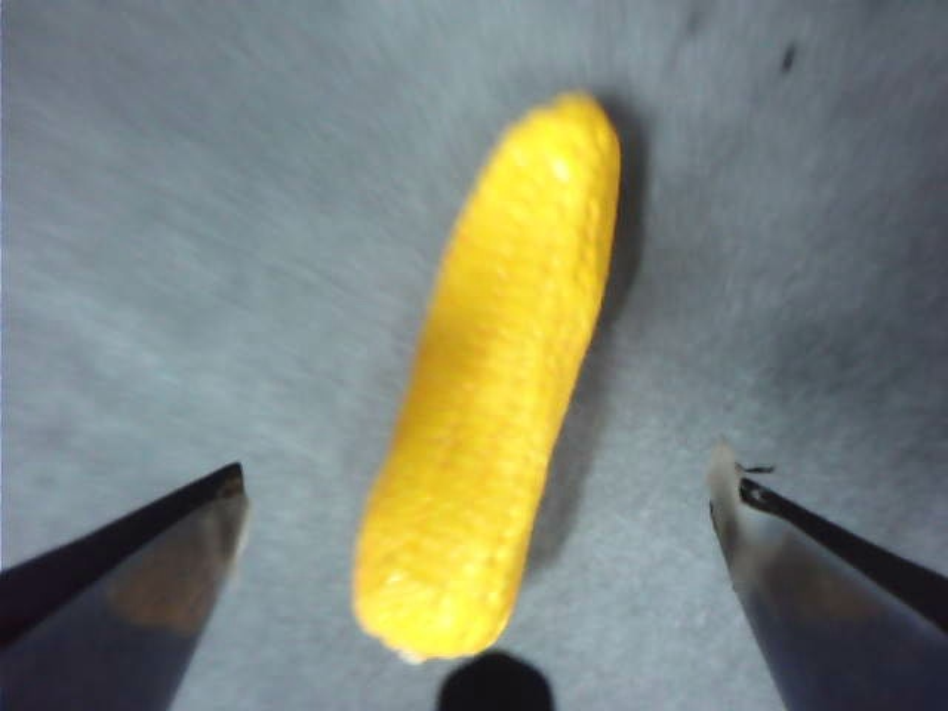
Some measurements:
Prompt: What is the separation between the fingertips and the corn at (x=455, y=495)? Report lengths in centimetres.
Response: 1.5 cm.

